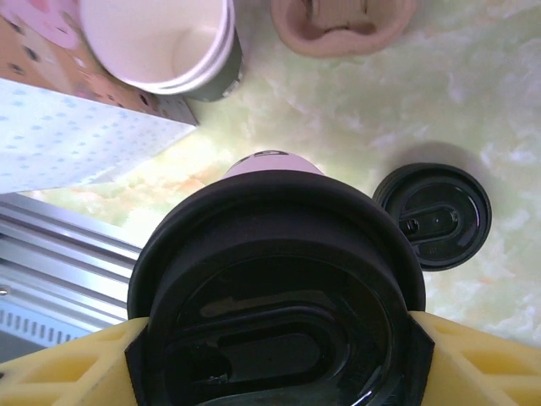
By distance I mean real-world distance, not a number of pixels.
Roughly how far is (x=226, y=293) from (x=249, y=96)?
263 mm

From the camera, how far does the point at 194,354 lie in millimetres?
83

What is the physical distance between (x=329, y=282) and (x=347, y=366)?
26mm

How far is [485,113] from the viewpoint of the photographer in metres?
0.284

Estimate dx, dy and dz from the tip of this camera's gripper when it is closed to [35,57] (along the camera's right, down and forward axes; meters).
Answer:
(-0.109, -0.103, 0.055)

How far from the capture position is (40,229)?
36.6 centimetres

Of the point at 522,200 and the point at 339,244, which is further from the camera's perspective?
the point at 522,200

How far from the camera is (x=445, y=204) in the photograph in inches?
10.01

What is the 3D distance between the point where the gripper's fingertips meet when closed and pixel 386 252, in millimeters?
38

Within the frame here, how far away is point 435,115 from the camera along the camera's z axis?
0.290 m

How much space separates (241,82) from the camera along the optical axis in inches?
12.22

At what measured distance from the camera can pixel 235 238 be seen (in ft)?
0.248

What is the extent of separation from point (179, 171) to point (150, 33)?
0.419ft

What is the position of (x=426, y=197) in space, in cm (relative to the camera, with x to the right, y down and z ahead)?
(12.0, -0.5, 25.6)

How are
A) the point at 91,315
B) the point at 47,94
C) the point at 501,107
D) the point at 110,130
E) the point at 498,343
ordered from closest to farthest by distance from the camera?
the point at 498,343 → the point at 47,94 → the point at 110,130 → the point at 501,107 → the point at 91,315

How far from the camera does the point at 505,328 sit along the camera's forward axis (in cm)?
30.7

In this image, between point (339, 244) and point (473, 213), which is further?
point (473, 213)

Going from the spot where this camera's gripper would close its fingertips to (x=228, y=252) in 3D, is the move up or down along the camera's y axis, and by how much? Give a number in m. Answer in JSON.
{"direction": "up", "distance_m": 0.026}

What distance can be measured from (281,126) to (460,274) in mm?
218

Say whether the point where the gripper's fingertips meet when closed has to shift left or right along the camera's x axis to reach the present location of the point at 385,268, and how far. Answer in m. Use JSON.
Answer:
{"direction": "right", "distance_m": 0.027}

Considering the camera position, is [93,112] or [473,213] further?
[473,213]

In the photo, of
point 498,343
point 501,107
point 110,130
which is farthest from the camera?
point 501,107

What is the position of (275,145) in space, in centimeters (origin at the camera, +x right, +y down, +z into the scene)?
(0.2, -5.5, 31.5)

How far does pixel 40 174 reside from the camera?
220 mm

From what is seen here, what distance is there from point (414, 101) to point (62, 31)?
0.266 m

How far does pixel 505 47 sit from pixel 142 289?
33.4cm

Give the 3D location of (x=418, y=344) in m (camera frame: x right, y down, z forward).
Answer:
(0.034, 0.033, 0.077)
